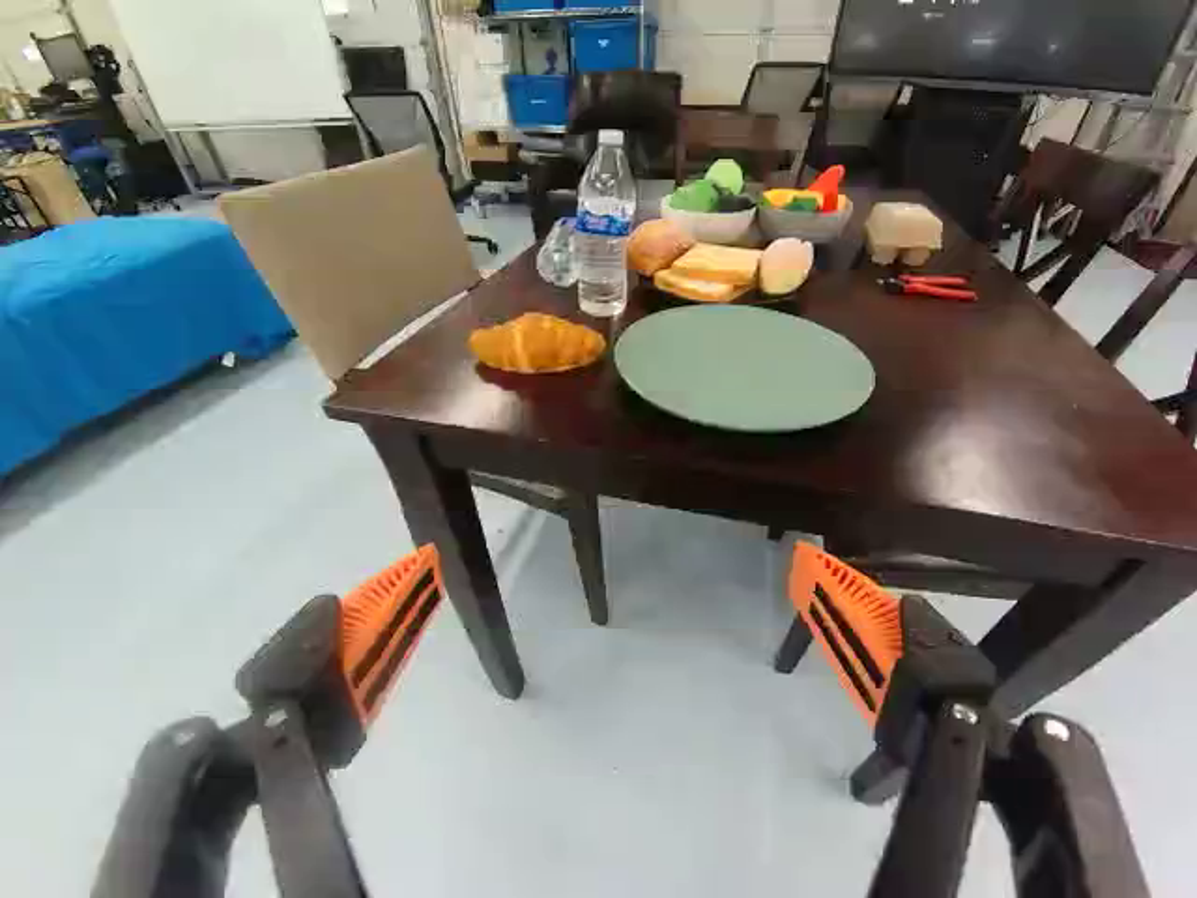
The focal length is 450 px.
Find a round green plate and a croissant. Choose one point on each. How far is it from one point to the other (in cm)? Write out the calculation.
Round green plate: pixel (743, 369), depth ≈ 45.9 cm
Croissant: pixel (535, 343), depth ≈ 44.7 cm
Offset across the image ≈ 21.3 cm
Depth offset = 45.9 - 44.7 = 1.2 cm
Distance = √(offset across the image² + depth offset²) = √(21.3² + 1.2²) = 21.3 cm
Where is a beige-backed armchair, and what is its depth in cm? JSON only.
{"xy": [358, 251], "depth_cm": 73.5}
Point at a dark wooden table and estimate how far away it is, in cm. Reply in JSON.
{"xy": [971, 421], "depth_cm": 39.5}
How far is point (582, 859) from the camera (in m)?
0.706
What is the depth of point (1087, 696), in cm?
88.2
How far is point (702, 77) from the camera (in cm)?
341.1
